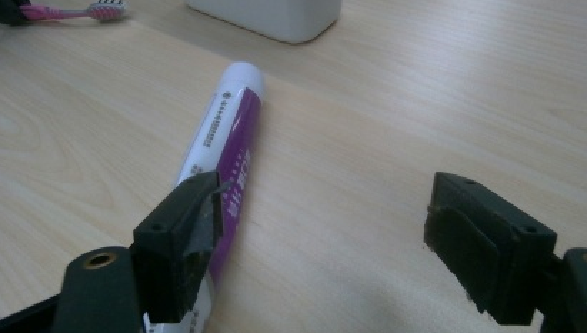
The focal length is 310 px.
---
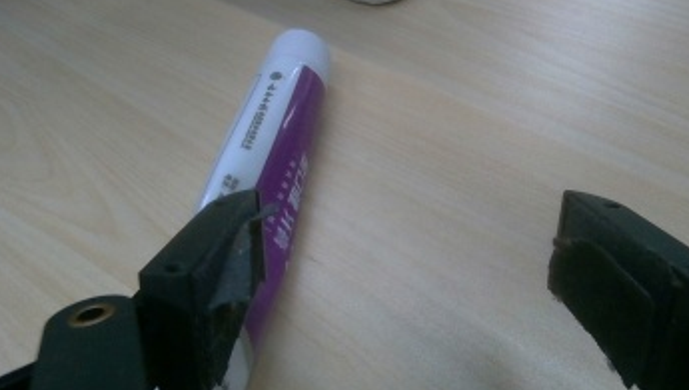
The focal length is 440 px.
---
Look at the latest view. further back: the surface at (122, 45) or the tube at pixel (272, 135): the surface at (122, 45)
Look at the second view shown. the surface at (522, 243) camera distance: 15 cm
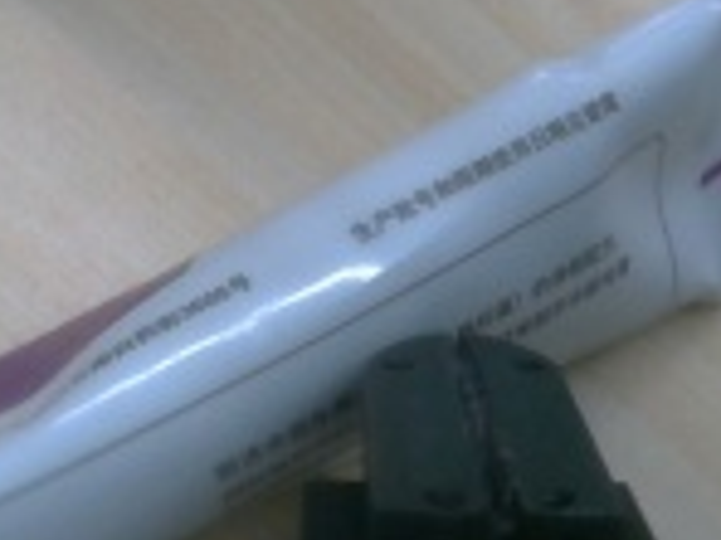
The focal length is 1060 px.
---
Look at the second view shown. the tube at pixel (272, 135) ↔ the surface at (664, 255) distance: 11 cm
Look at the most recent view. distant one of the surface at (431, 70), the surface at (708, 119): the surface at (431, 70)
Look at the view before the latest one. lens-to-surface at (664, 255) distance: 7 cm
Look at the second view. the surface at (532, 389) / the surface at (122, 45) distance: 25 cm
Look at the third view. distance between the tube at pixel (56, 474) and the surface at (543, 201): 6 cm
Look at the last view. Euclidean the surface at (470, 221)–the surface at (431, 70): 6 cm
